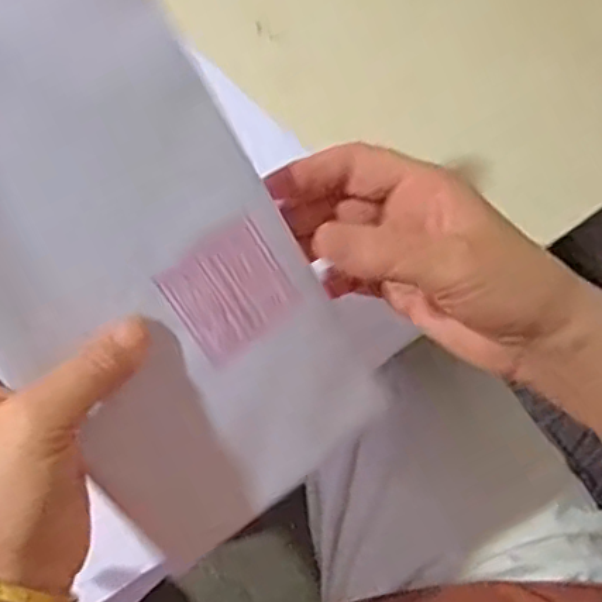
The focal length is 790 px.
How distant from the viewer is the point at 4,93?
0.273m

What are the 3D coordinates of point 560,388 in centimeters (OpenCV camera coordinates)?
(11.4, 3.9, 35.6)

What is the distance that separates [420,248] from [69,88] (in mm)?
144

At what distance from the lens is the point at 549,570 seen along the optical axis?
51.7cm

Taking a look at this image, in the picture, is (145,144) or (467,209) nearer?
(145,144)

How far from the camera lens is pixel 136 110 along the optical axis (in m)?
0.295

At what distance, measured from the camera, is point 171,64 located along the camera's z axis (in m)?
0.296

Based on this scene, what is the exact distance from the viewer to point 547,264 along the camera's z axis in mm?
342

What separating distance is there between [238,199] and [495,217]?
0.353ft

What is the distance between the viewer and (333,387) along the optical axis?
0.356m

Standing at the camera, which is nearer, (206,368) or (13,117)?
(13,117)

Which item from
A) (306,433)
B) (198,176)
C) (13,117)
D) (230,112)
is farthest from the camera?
(230,112)

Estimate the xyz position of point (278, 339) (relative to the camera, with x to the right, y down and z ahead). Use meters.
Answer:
(-0.010, 0.017, 0.341)

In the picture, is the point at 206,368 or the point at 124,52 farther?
the point at 206,368

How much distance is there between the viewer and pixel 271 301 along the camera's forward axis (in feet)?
1.098

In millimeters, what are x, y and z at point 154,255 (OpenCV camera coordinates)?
(-58, -18, 310)

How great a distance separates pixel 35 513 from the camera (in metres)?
0.272

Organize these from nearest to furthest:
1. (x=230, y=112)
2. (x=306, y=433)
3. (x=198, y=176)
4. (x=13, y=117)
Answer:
1. (x=13, y=117)
2. (x=198, y=176)
3. (x=306, y=433)
4. (x=230, y=112)

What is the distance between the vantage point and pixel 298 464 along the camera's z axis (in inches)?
14.09

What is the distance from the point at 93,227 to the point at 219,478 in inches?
4.90

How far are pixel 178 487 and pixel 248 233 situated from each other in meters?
0.115

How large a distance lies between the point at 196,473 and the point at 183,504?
0.051ft

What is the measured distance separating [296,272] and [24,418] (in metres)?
0.128
